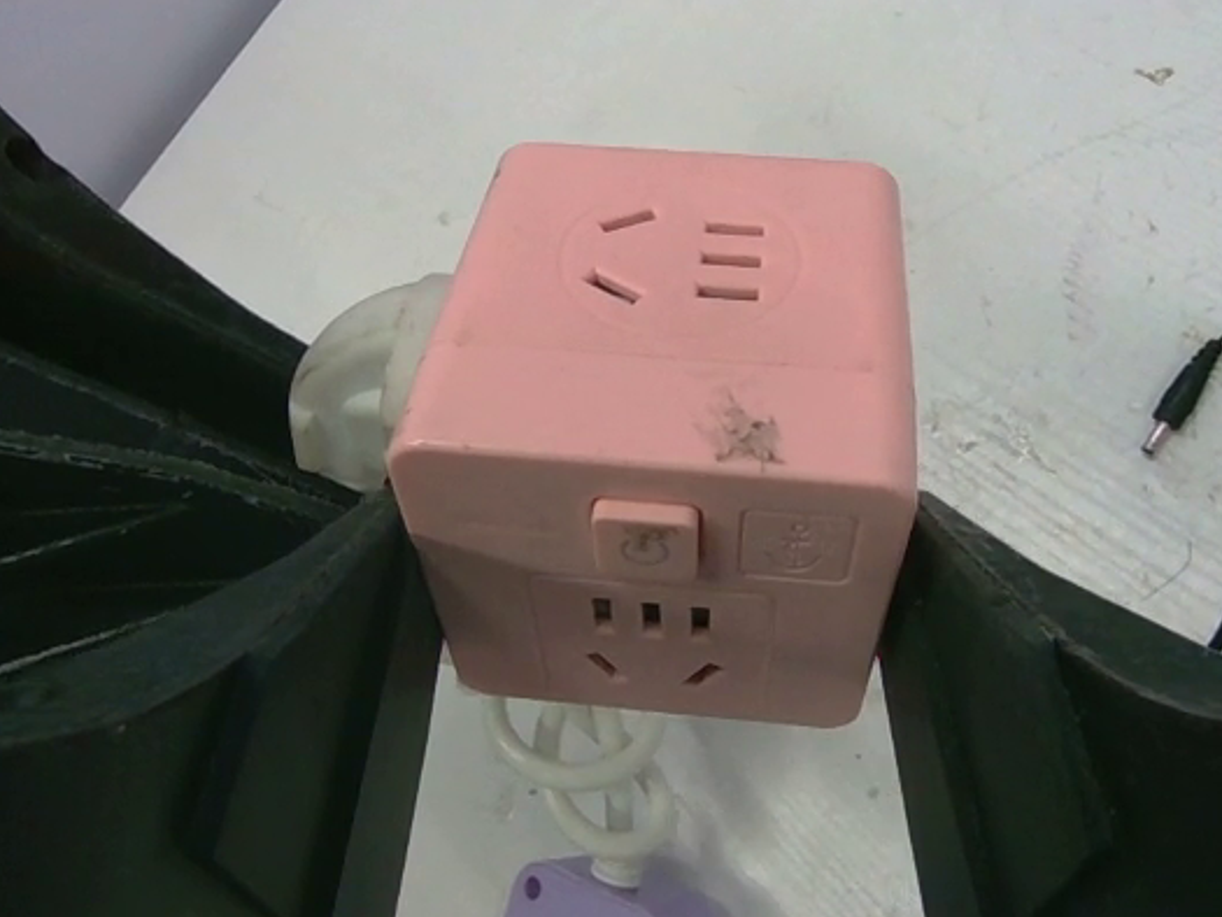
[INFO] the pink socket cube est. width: 0.056 m.
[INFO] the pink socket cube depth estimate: 0.106 m.
